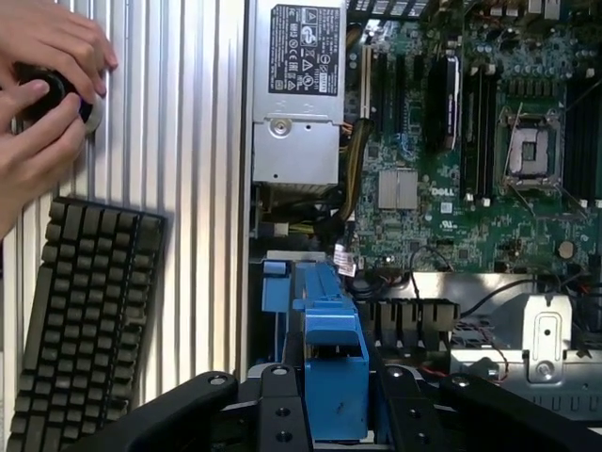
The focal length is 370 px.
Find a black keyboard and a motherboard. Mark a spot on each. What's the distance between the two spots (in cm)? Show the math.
Black keyboard: at (97, 275), depth: about 39.8 cm
Motherboard: at (477, 91), depth: about 41.4 cm
Gap across the image: about 46.7 cm
Depth gap = 41.4 - 39.8 = 1.6 cm
Straight-line distance = sqrt(gap across the image^2 + depth gap^2) = sqrt(46.7^2 + 1.6^2) = 46.7 cm
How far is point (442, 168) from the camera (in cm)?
42.6
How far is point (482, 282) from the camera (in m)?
0.44
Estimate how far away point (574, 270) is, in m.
0.43
